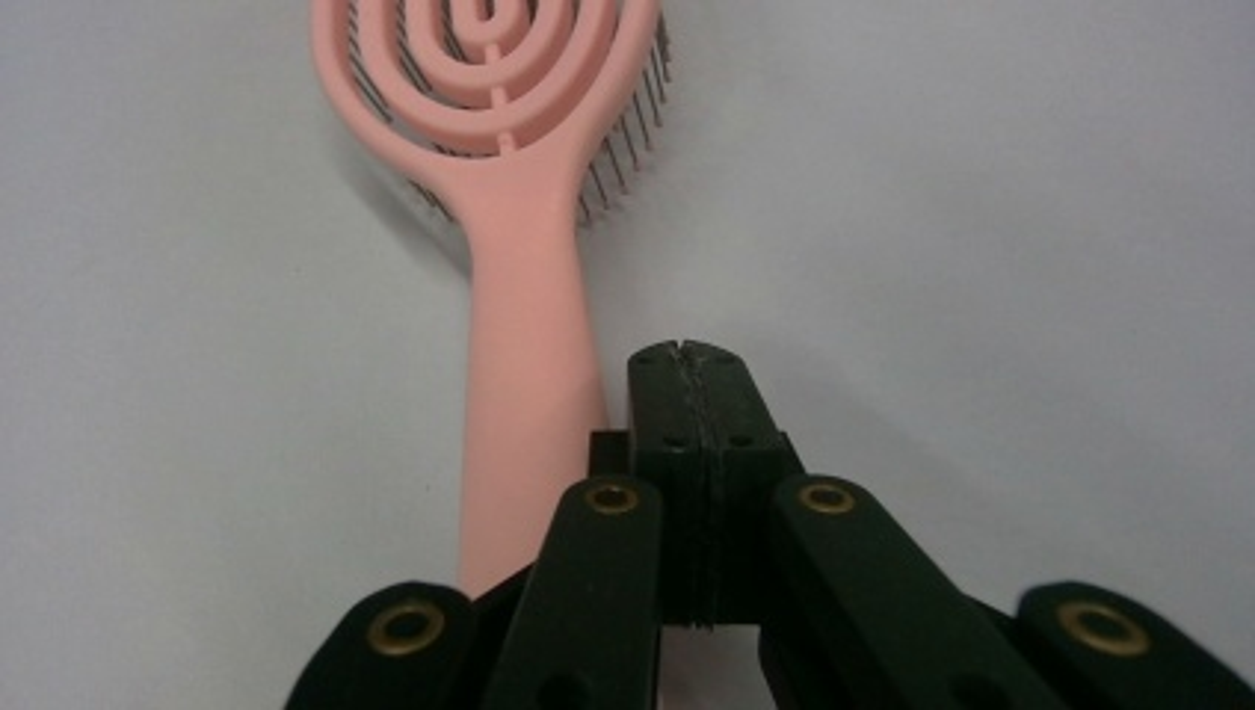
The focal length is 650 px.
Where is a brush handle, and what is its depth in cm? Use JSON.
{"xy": [534, 380], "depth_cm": 8.6}
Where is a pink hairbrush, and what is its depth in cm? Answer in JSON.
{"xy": [480, 87], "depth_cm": 10.3}
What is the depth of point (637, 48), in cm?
10.1
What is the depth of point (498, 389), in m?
0.086
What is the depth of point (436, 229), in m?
0.146
